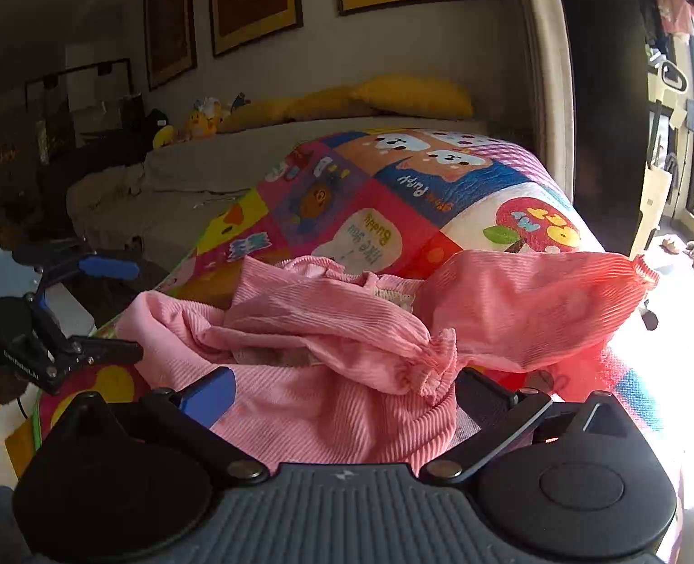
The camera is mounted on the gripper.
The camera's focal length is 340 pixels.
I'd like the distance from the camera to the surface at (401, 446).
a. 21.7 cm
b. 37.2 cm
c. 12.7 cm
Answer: a. 21.7 cm
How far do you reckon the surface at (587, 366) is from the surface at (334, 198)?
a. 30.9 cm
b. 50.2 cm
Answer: b. 50.2 cm
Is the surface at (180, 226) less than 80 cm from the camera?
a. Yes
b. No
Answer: b. No
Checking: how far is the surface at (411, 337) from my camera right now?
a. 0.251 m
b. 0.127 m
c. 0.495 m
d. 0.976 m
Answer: a. 0.251 m
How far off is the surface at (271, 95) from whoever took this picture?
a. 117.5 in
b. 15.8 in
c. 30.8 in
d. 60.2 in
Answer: d. 60.2 in
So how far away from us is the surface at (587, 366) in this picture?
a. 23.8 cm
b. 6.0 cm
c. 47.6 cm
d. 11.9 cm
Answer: a. 23.8 cm
